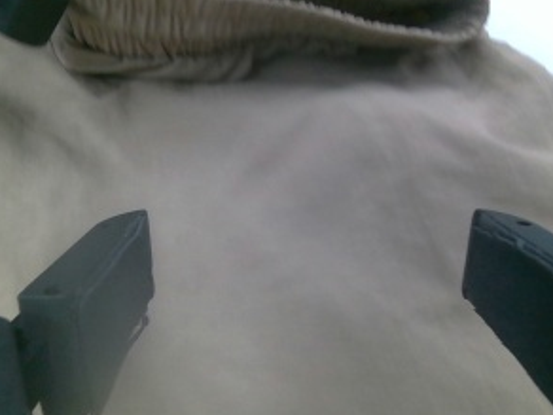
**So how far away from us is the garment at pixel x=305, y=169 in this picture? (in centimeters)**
16.3 centimetres.

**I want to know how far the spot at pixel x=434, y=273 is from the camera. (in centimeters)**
14.4 centimetres.

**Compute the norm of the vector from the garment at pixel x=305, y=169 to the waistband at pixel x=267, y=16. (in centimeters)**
6.8 centimetres.

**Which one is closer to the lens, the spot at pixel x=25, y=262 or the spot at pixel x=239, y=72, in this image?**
The spot at pixel x=25, y=262.

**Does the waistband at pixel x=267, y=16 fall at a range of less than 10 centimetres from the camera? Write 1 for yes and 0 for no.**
0

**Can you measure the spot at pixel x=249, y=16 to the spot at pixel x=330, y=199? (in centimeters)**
8.5 centimetres.

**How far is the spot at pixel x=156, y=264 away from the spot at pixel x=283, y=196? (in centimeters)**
5.2 centimetres.

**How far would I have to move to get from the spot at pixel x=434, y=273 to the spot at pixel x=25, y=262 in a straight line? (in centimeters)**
14.0 centimetres.

